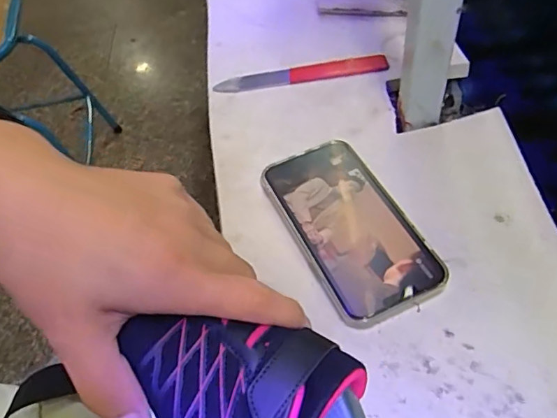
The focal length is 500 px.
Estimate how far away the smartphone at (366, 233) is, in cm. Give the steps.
Opposite edges: (306, 150), (403, 308)
Real size across the line of sight ≈ 14.2 cm
Apparent size = sqrt((403 - 306)^2 + (308 - 150)^2) = 185 px
Distance from the camera = focal length * real size / apparent size = 500 * 14.2 / 185 = 38.4 cm
